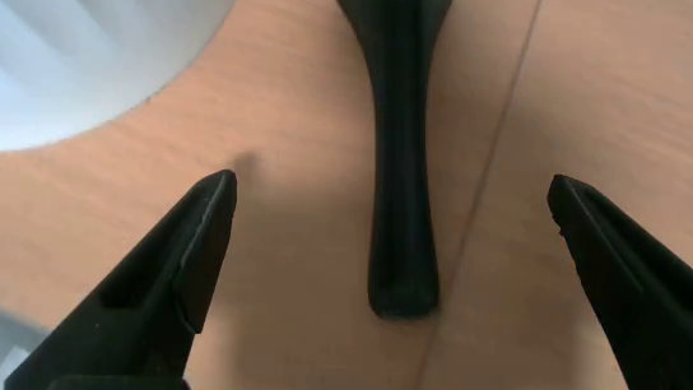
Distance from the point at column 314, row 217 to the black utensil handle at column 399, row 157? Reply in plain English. Roughly 38 mm in a straight line.
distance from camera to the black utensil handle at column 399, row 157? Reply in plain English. About 142 mm from the camera.
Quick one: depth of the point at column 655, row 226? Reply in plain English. I'd say 151 mm.
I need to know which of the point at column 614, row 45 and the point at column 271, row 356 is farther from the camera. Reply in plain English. The point at column 614, row 45 is the more distant one.
